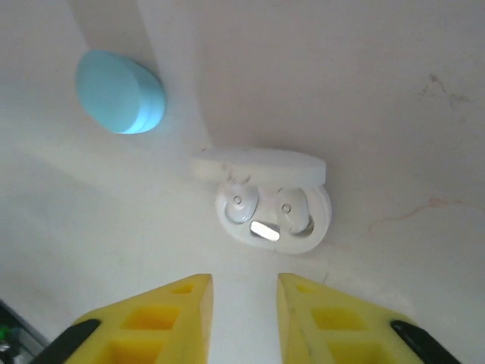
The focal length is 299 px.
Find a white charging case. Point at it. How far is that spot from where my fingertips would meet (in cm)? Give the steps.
Where the fingertips would meet: pixel (245, 288), depth ≈ 9.4 cm
White charging case: pixel (274, 227), depth ≈ 14.6 cm
Forward = object depth − fingertip depth = 14.6 − 9.4 = 5.2 cm
Right of the fingertips ≈ 1.5 cm
Down from the fingertips ≈ -1.1 cm
Straight-line distance = √(forward² + right² + down²) = √(5.2² + 1.5² + (-1.1)²) = 5.5 cm
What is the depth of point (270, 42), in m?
0.15
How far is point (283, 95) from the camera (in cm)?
14.9
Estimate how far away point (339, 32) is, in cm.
13.2
